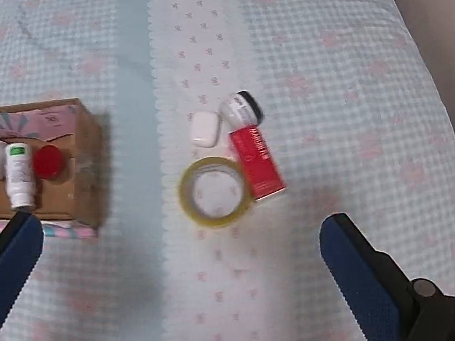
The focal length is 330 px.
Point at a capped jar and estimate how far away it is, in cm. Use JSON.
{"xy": [48, 162], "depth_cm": 47.4}
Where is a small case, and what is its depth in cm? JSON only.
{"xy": [205, 128], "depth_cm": 49.6}
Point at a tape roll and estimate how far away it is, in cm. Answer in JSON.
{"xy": [215, 192], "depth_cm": 46.4}
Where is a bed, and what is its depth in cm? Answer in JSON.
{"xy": [313, 293], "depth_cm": 37.6}
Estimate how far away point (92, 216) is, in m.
0.445
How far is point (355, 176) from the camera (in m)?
0.434
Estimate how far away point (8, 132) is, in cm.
52.0
